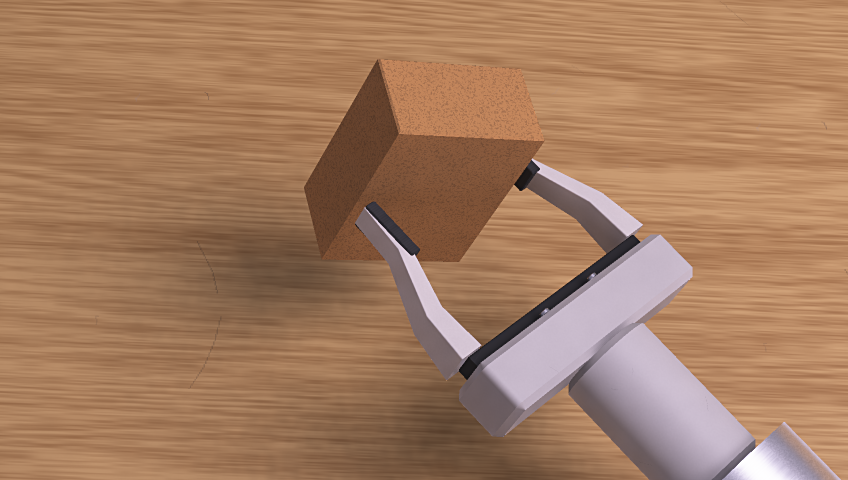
**Question:** When you look at this picture and think about how far things are from the camera, which would you say is nearer, the box @ (x=423, y=157) or the spot at (x=385, y=52)?
A. the spot at (x=385, y=52)
B. the box @ (x=423, y=157)
**Answer:** B

**Question:** Say the depth of the spot at (x=18, y=369).
A. 98 inches
B. 60 inches
C. 36 inches
D. 22 inches
**Answer:** C

**Question:** camera to the spot at (x=428, y=179) distance pls
A. 33 inches
B. 69 inches
C. 144 inches
D. 16 inches
**Answer:** A

**Question:** I want the depth gap: how far behind the spot at (x=551, y=190) is the spot at (x=677, y=157)?
A. 19 inches
B. 10 inches
C. 5 inches
**Answer:** C

**Question:** How far is the spot at (x=640, y=111) from me, looking through this camera?
A. 41 inches
B. 87 inches
C. 187 inches
D. 19 inches
**Answer:** A

**Question:** how far is it the box @ (x=423, y=157) to the spot at (x=657, y=321)
A. 8 inches
B. 2 inches
C. 15 inches
D. 4 inches
**Answer:** A

**Question:** Where along the depth axis is the spot at (x=657, y=321), counting from the camera?
A. 22 inches
B. 38 inches
**Answer:** B

**Question:** how far is the spot at (x=18, y=369) from the spot at (x=385, y=52) in real life
A. 10 inches
B. 17 inches
**Answer:** A

